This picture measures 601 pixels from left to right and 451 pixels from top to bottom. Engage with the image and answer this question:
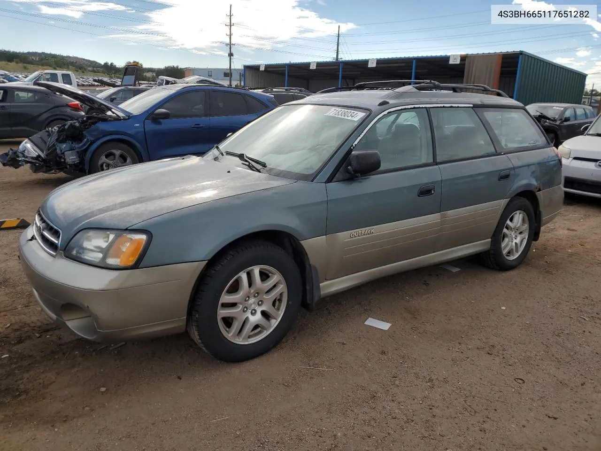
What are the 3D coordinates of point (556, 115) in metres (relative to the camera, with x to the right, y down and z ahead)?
(7.60, -3.26, 13.53)

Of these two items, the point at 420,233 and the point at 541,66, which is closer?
the point at 420,233

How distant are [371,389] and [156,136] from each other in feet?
19.1

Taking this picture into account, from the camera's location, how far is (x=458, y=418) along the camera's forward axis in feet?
8.09

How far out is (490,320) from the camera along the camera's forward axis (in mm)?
3602

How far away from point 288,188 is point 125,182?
113 centimetres

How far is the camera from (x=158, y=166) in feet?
11.6

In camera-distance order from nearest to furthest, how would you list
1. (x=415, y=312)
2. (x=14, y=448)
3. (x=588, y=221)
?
1. (x=14, y=448)
2. (x=415, y=312)
3. (x=588, y=221)

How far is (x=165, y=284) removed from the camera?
2486 mm

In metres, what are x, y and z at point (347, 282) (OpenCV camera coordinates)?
(0.34, 0.41, 3.30)

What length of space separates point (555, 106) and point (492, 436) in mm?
14256

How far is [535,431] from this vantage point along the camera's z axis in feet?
7.88

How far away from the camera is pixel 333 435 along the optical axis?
231cm

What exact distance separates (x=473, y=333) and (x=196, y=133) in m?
5.61

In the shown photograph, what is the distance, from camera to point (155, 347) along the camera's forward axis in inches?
120

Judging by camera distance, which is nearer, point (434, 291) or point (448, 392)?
point (448, 392)

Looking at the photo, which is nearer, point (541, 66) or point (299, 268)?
point (299, 268)

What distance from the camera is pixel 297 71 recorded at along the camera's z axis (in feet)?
106

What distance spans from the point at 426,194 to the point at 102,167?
17.8 feet

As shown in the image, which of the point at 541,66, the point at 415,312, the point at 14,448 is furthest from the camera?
the point at 541,66

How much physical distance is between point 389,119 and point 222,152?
1.39 metres

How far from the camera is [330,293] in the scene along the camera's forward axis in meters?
3.22

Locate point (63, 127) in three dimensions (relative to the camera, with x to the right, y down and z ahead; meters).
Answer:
(-3.84, -1.60, 7.39)
